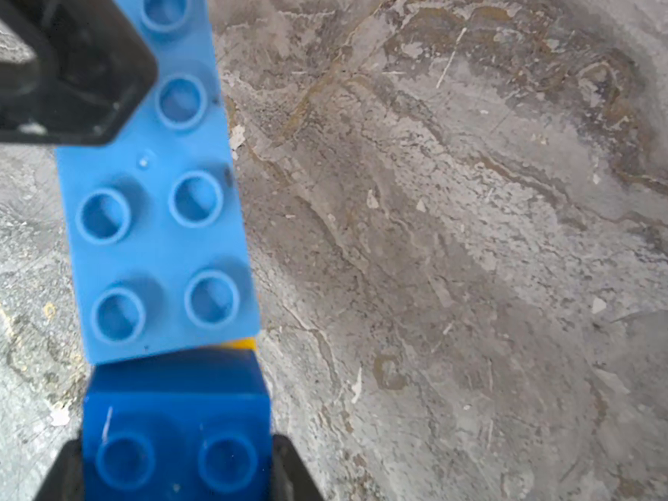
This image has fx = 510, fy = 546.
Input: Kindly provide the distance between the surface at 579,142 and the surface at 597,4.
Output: 5.4cm
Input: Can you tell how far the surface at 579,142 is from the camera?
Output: 24.1cm
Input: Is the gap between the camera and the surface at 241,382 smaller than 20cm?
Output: yes
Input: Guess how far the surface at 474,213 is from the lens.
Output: 23.1cm
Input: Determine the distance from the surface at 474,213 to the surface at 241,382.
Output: 16.2cm
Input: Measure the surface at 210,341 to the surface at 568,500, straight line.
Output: 20.3cm
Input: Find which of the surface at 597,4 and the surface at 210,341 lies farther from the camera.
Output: the surface at 597,4
